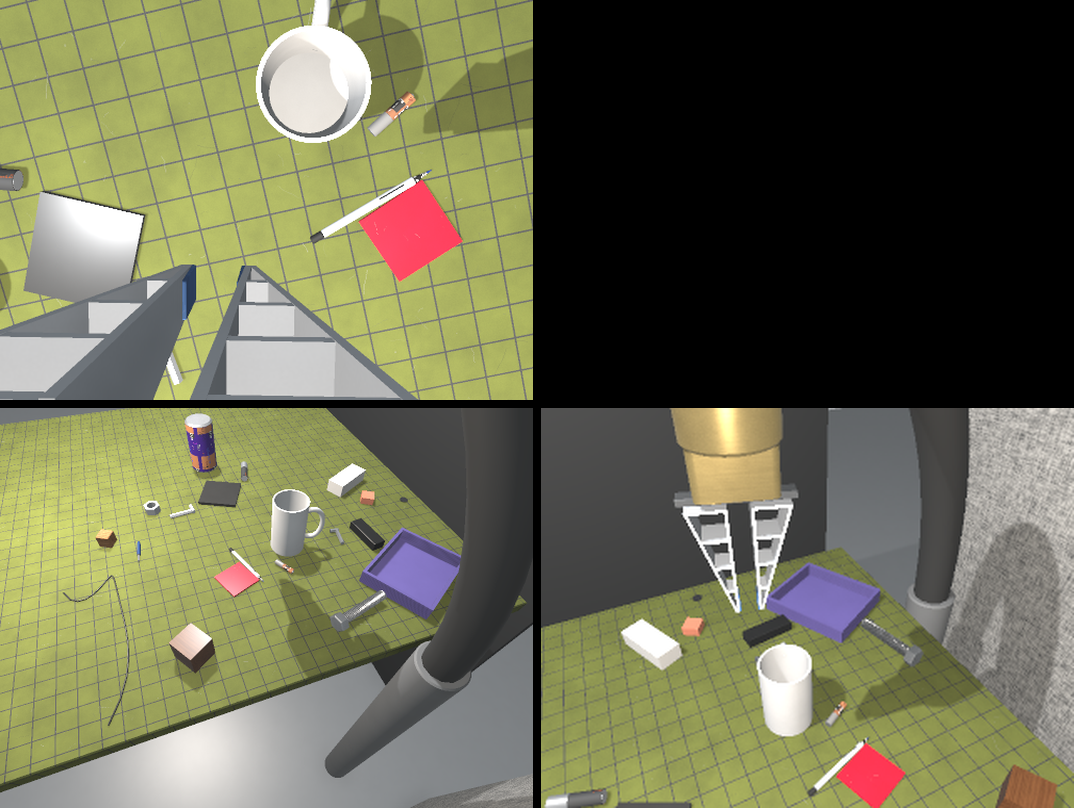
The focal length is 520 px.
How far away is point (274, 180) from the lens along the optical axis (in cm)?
44.5

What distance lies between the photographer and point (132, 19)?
430mm

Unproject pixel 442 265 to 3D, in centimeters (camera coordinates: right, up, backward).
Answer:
(15.2, -5.7, -44.8)

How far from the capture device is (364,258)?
0.451 m

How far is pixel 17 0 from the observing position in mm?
433

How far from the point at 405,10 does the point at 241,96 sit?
0.495 ft

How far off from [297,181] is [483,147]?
0.522 feet

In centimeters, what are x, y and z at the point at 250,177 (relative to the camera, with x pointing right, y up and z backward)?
(-1.4, 1.9, -44.5)

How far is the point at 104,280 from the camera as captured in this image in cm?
45.9

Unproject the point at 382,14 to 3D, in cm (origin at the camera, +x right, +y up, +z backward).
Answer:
(9.5, 15.1, -41.9)

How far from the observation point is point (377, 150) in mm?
436

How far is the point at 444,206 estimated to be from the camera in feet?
1.444

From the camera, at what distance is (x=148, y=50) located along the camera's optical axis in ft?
1.422

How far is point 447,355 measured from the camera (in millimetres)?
461

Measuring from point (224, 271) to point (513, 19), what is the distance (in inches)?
12.55
